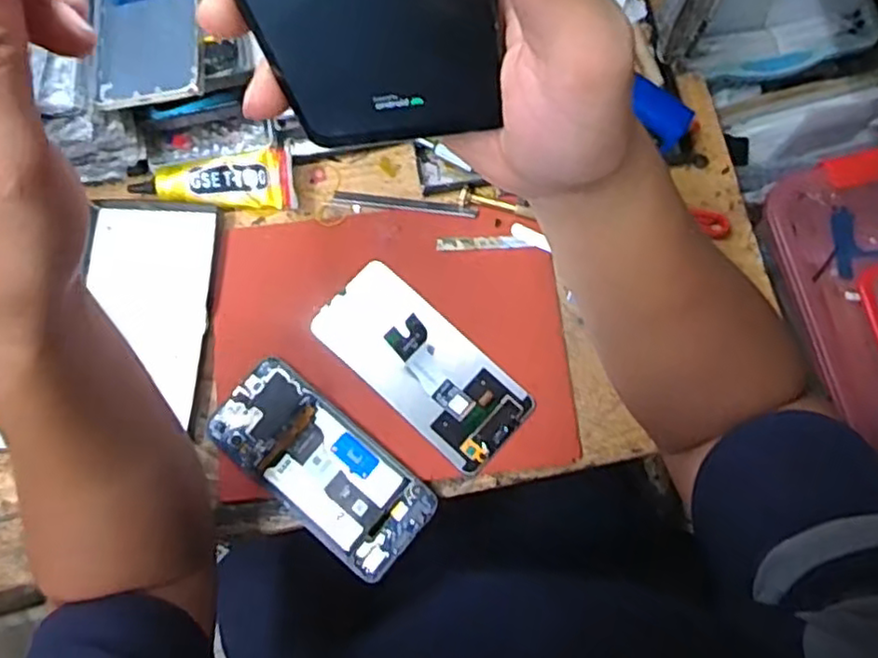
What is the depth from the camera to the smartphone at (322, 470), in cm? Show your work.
Opposite edges: (231, 392), (409, 546)
Actual span across the line of sight ≈ 16.5 cm
Span in the image = sqrt((409 - 231)^2 + (546 - 392)^2) = 235 px
Focal length ≈ 680 px
Distance from the camera = focal length * actual span / span in the image = 680 * 16.5 / 235 = 47.7 cm
